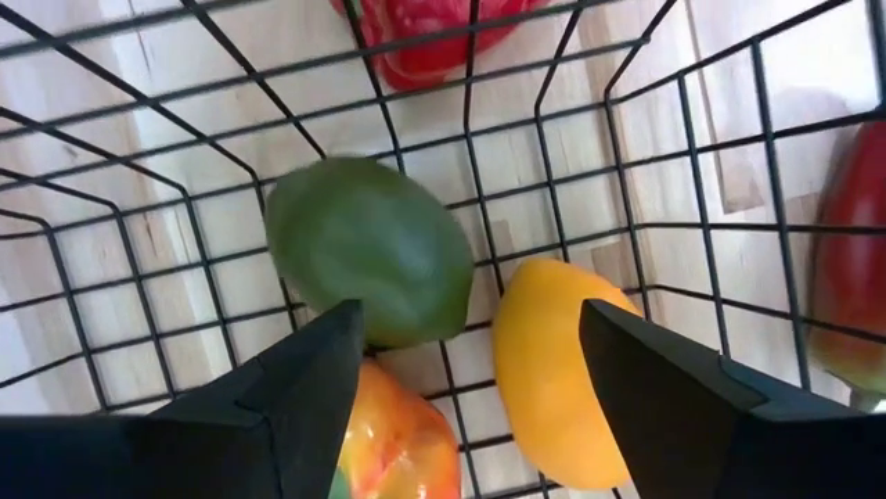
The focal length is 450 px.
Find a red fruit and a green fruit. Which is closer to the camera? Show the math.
Red fruit: pixel (847, 290), depth ≈ 16.6 cm
Green fruit: pixel (367, 243), depth ≈ 13.3 cm
Comparison: 13.3 < 16.6
Answer: green fruit
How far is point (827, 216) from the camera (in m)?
0.176
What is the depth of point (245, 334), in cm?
18.2
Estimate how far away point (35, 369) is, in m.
0.173
